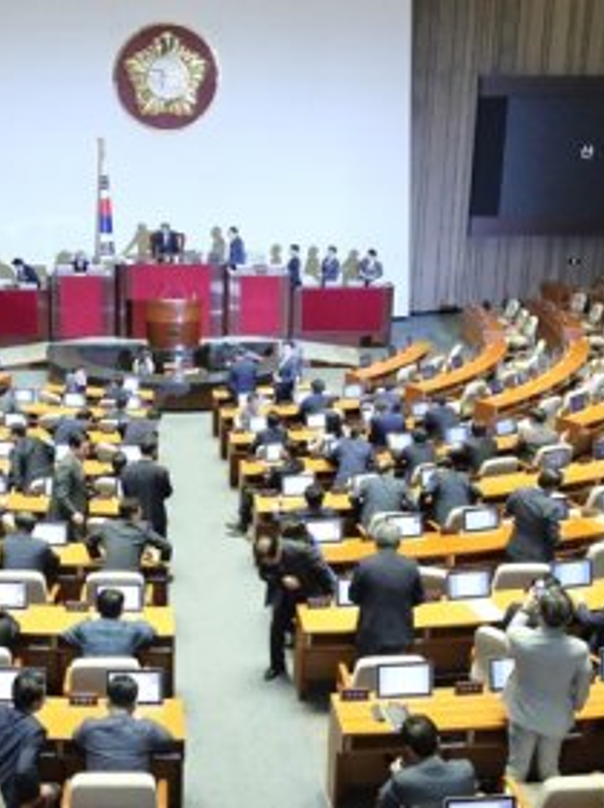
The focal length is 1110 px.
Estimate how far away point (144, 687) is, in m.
6.324
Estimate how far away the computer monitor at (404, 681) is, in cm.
641.0
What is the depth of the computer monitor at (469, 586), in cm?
789.8
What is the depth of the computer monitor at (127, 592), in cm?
772.7
